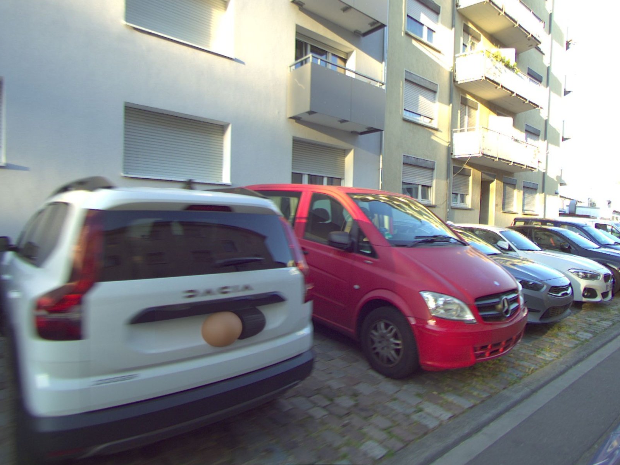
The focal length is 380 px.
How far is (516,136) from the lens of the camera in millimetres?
15660

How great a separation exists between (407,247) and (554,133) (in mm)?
22237

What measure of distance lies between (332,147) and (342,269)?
7.53 meters

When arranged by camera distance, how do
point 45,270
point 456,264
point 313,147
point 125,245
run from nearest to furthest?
point 125,245 → point 45,270 → point 456,264 → point 313,147

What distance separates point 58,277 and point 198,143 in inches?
240

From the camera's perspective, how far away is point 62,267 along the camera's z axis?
3.19 m

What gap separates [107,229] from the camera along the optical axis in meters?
1.99

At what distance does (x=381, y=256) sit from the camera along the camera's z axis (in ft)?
12.5

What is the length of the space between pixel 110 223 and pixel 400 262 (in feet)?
8.36

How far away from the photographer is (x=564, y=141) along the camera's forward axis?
22100mm

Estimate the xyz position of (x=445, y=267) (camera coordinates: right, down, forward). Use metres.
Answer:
(1.30, 0.32, 3.63)

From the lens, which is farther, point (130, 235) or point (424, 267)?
point (424, 267)

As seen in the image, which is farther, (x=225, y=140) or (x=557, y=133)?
(x=557, y=133)

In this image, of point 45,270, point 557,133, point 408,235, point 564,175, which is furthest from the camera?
point 564,175

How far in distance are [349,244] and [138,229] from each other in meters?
2.41

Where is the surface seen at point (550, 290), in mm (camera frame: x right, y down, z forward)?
(3257, 752, 5083)

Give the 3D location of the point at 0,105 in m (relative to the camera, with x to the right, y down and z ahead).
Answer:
(-5.14, -2.03, 6.62)

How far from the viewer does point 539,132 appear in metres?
20.2

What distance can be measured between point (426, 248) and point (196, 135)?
256 inches

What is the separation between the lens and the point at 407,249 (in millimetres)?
3797

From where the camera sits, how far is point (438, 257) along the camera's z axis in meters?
3.77

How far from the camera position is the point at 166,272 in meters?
2.97

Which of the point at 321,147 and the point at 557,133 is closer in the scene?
the point at 321,147
